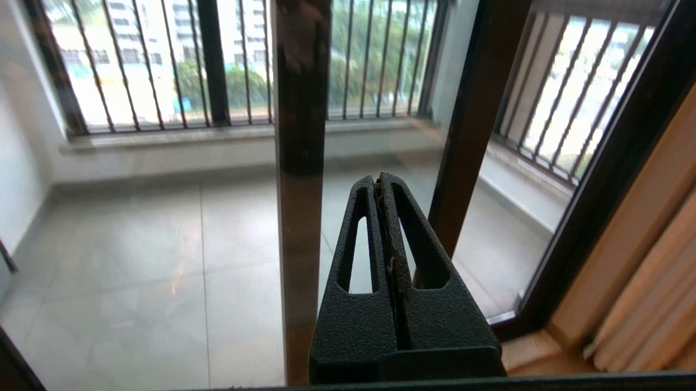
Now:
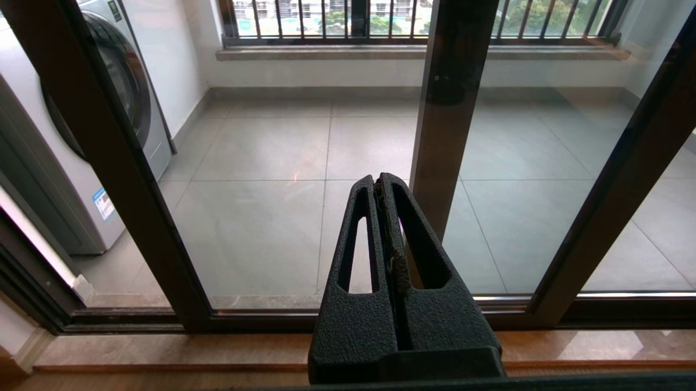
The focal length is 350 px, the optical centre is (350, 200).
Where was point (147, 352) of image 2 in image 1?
out of view
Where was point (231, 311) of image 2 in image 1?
out of view
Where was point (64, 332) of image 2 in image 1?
out of view
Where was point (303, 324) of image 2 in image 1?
out of view
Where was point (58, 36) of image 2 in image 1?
out of view
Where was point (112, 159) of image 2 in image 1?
out of view
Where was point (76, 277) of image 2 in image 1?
out of view
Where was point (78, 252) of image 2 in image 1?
out of view
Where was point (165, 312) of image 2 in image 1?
out of view
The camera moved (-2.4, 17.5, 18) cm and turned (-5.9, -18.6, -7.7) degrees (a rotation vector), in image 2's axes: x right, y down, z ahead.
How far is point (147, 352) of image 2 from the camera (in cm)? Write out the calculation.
Match in image 1: out of view, so can't triangulate
Estimated depth ≈ 93.0 cm
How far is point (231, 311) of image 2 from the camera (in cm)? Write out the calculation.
Match in image 1: out of view, so can't triangulate
Estimated depth ≈ 95.2 cm
